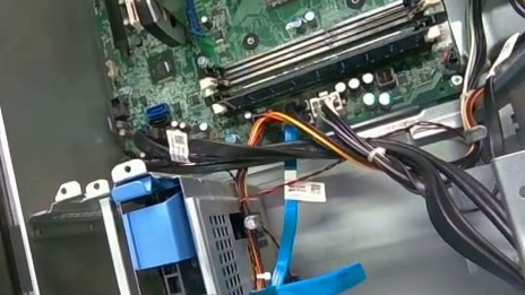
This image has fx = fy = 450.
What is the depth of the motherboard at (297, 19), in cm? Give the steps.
Real span ~ 25.3 cm
Endpoints: (102, 40), (443, 5)
Span in the image = sqrt((443 - 102)**2 + (40 - 5)**2) = 343 px
Distance = focal length * real span / span in the image = 450 * 25.3 / 343 = 33.2 cm
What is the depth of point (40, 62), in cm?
27.8
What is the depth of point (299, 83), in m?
0.30
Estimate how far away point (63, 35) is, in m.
0.32
